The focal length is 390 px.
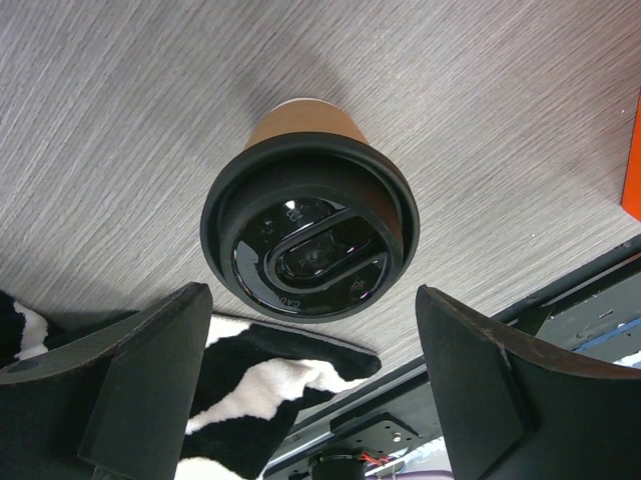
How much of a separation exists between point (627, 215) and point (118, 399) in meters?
0.331

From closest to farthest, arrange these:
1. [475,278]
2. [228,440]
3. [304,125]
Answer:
[304,125]
[228,440]
[475,278]

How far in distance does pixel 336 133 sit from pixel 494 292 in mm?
236

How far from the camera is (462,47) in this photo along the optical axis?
8.03 inches

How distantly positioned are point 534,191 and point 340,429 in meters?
0.334

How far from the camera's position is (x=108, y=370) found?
0.247 feet

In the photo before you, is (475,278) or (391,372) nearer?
(475,278)

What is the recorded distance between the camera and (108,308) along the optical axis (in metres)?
0.306

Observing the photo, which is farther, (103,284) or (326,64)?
(103,284)

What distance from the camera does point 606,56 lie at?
21.0 cm

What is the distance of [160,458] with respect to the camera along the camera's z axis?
0.329 ft

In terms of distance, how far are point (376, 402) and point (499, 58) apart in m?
0.348

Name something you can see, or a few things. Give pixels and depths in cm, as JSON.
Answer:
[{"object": "takeout coffee", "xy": [308, 225], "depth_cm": 14.3}]

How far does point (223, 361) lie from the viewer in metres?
0.319

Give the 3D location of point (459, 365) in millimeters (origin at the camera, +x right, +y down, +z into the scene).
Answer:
(36, 33, 104)

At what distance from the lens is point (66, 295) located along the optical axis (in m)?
0.296

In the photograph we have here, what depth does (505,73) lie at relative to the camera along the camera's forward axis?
21.3 cm

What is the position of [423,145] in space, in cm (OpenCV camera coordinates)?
(6.1, -5.8, 23.7)
